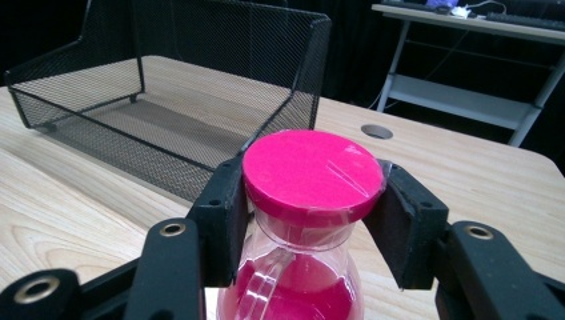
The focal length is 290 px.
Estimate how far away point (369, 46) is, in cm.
195.4
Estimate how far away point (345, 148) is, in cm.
8.4
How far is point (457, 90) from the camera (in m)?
1.73
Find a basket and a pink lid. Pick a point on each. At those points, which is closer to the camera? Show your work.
Basket: pixel (140, 108), depth ≈ 43.5 cm
Pink lid: pixel (312, 175), depth ≈ 7.3 cm
Depths: 7.3 < 43.5
Answer: pink lid
